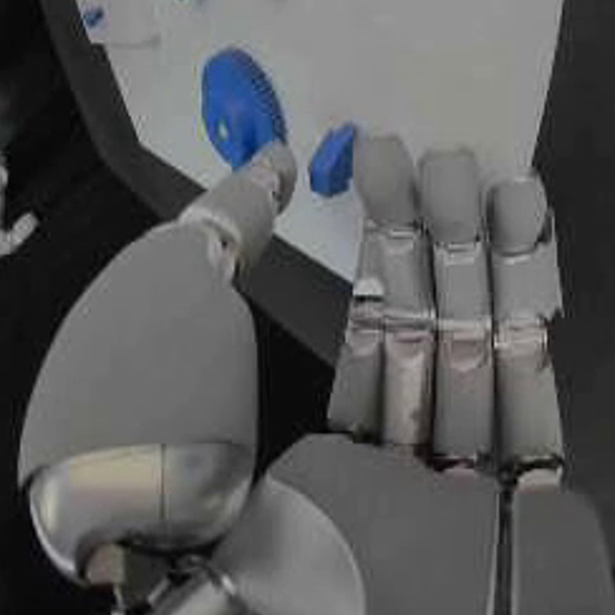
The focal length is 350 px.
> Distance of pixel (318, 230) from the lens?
20 cm
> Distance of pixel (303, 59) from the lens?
13 cm
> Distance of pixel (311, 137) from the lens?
16 cm
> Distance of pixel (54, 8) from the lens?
35 cm
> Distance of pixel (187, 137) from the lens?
25 cm
